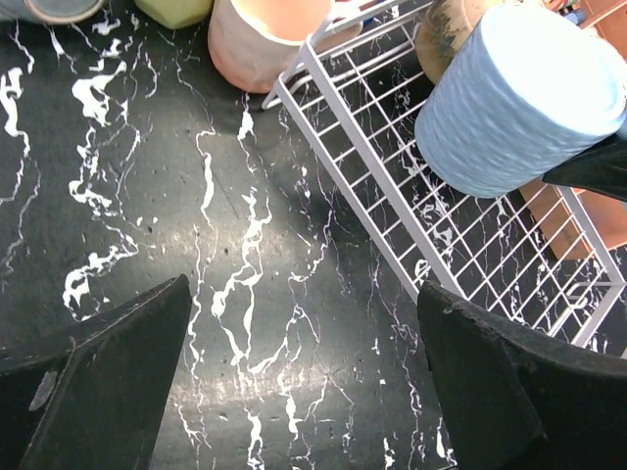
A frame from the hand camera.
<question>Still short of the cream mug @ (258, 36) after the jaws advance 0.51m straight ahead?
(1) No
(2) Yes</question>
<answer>1</answer>
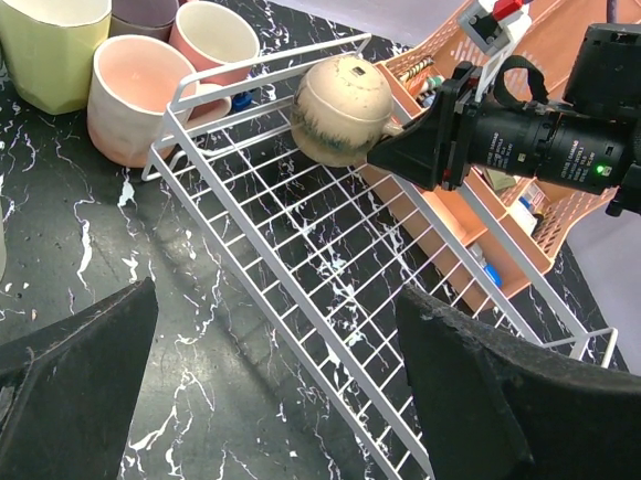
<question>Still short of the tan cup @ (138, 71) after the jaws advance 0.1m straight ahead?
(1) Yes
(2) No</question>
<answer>1</answer>
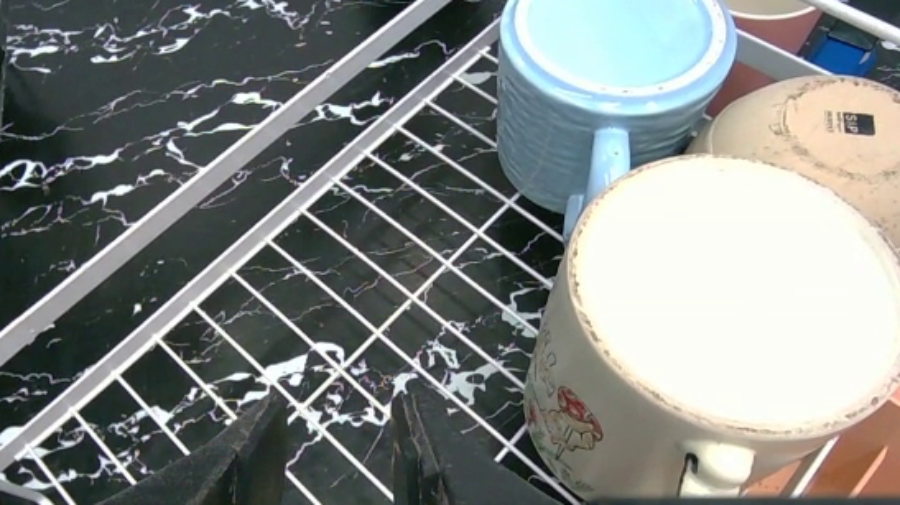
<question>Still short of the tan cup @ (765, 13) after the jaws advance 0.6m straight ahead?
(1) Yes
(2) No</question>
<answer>2</answer>
